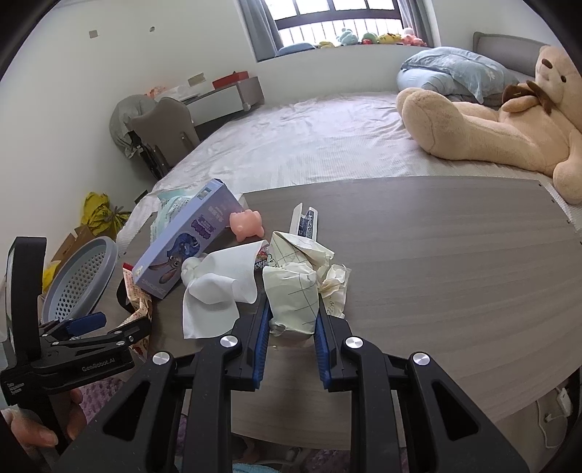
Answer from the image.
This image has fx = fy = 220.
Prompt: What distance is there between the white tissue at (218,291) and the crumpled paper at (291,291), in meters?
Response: 0.096 m.

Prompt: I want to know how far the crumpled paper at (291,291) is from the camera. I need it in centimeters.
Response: 10.6 cm.

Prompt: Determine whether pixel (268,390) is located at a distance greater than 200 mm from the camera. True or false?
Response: False.

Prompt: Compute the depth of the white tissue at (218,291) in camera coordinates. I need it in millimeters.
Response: 178 mm.

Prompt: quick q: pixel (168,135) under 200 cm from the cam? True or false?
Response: True.

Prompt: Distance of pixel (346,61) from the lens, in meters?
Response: 1.187 m.

